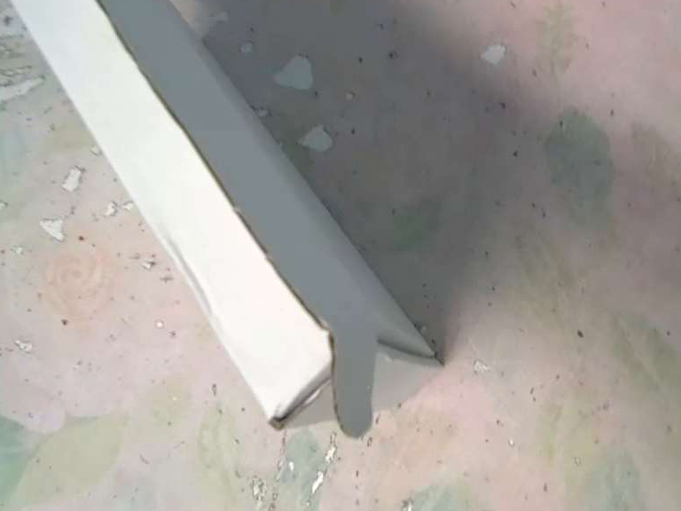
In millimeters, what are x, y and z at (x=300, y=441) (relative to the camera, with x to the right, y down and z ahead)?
(-14, 76, 282)

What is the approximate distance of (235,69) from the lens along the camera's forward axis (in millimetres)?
322

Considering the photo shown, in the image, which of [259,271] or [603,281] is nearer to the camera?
[259,271]

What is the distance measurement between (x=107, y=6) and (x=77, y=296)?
7.30 inches

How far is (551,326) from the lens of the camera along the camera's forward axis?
0.824ft

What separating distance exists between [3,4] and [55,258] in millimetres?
148

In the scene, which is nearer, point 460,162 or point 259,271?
point 259,271

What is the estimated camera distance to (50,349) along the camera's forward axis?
13.06 inches

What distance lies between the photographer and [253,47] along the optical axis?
321mm

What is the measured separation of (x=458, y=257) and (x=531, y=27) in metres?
0.111

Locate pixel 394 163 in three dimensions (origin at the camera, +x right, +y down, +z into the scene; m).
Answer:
(0.028, -0.041, 0.286)

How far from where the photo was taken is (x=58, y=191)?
34.5cm

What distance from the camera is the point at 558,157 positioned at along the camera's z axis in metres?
0.260

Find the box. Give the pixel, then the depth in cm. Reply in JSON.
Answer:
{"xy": [169, 145], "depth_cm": 16.2}

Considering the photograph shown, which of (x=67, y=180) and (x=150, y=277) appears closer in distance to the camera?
(x=150, y=277)

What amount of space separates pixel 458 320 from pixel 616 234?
0.258ft

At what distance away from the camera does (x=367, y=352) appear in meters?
0.144

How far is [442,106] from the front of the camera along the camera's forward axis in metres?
0.282
